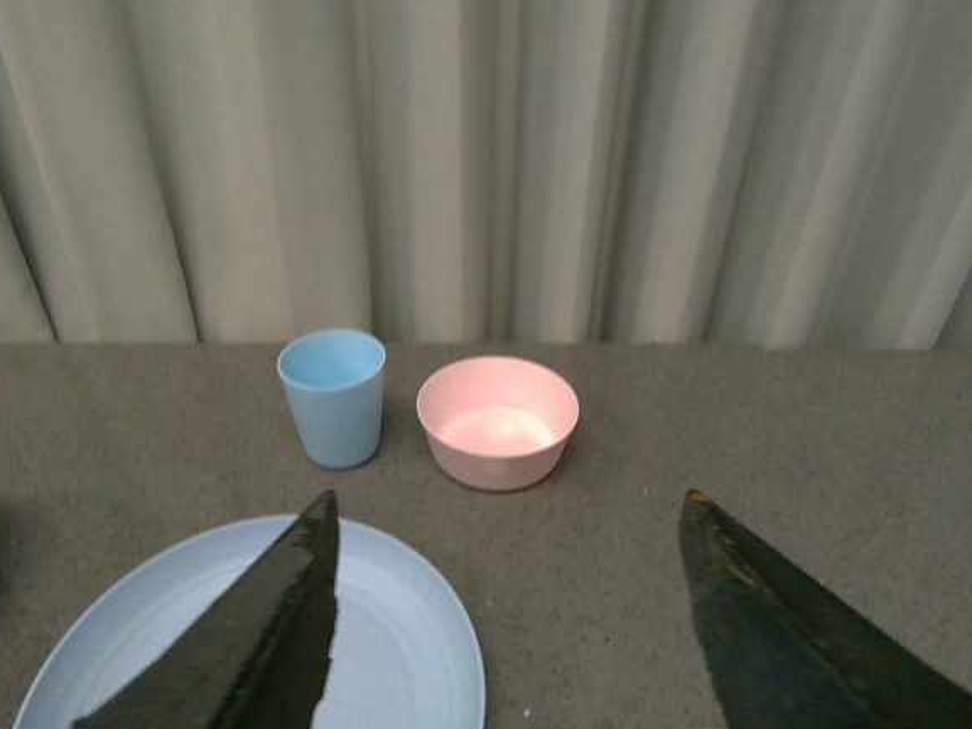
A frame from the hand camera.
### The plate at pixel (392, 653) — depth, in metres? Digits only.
0.366

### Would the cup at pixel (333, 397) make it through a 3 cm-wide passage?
No

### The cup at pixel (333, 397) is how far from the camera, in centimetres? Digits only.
45.6

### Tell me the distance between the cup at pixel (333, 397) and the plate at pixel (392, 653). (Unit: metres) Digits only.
0.169

